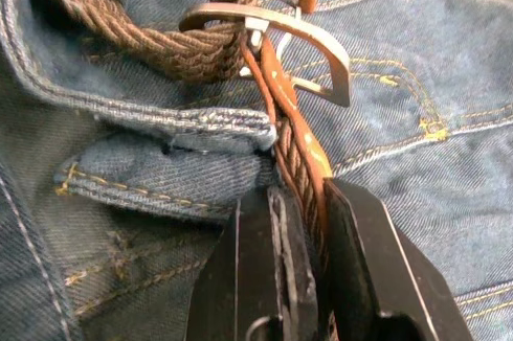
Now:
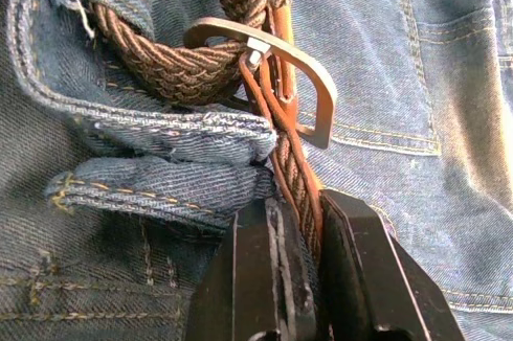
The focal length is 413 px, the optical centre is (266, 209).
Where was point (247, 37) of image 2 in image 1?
moved
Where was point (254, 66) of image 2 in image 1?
moved
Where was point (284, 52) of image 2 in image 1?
moved
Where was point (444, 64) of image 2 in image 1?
out of view
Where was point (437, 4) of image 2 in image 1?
out of view
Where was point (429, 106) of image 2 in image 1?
out of view
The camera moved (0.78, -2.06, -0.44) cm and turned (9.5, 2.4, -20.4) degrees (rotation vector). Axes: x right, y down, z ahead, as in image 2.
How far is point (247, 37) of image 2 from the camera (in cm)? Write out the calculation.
Same point in image 1: it moved, so can't triangulate
Depth ≈ 9.4 cm
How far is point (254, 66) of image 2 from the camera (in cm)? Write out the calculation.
Same point in image 1: it moved, so can't triangulate
Depth ≈ 9.6 cm
